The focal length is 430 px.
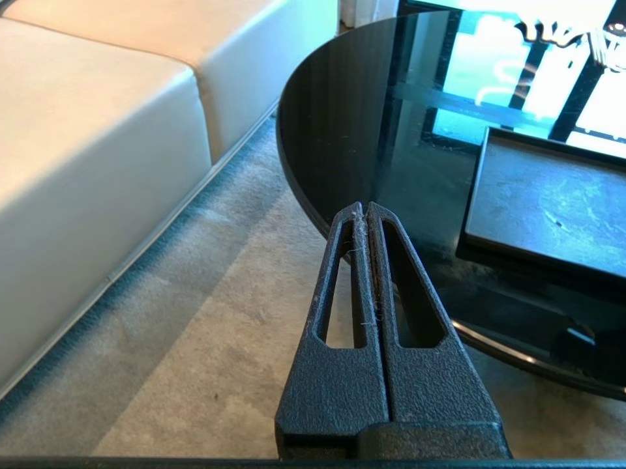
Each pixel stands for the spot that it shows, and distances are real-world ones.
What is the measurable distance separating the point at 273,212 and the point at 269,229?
0.062 m

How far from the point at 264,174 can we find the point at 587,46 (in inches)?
33.44

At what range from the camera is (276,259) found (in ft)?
3.432

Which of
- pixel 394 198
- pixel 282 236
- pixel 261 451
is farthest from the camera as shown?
pixel 282 236

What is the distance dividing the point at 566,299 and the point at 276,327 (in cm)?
60.2

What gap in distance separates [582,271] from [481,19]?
759mm

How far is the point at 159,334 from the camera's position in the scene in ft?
2.956

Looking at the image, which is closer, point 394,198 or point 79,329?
point 394,198

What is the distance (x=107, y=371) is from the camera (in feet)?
2.756

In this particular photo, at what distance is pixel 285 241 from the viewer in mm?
1086

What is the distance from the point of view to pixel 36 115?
69.3 centimetres

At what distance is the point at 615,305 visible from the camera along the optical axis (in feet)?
1.425

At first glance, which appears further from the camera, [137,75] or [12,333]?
[137,75]

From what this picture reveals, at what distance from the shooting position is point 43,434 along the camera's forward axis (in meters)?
0.756

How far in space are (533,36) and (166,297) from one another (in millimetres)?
1004

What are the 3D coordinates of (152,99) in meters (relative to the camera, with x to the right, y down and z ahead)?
(-0.291, -0.245, 0.783)

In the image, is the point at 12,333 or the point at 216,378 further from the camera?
the point at 216,378

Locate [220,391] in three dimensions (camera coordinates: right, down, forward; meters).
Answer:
(-0.177, 0.302, 0.813)

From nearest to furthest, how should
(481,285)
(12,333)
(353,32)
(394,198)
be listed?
1. (481,285)
2. (394,198)
3. (12,333)
4. (353,32)

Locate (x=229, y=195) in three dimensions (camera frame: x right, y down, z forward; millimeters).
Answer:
(-234, -108, 1205)

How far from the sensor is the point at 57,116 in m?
0.693

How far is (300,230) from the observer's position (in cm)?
111.1

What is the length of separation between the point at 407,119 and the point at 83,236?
564 mm
